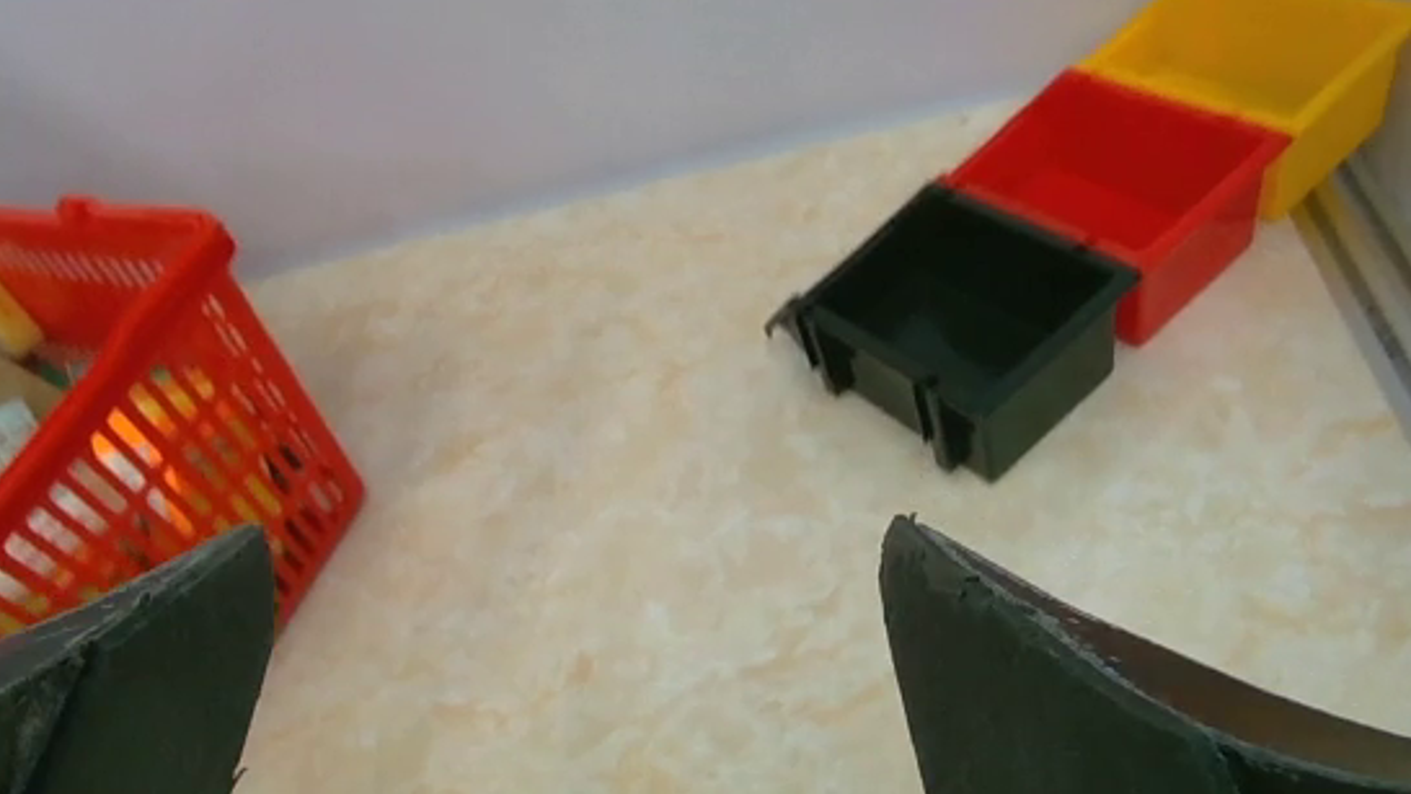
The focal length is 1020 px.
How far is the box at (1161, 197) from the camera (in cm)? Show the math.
Actual size ≈ 15.7 cm
Opposite edges: (1043, 92), (1230, 259)
Size in pixels = √((1230 − 1043)² + (259 − 92)²) = 251 px
Depth = focal length × actual size / size in pixels = 1020 × 15.7 / 251 = 63.8 cm
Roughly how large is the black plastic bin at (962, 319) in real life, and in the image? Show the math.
Actual size ≈ 13.2 cm
Opposite edges: (879, 407), (1053, 233)
Size in pixels = √((1053 − 879)² + (407 − 233)²) = 246 px
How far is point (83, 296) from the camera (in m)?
0.69
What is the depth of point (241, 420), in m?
0.60
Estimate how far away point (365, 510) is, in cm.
71.1
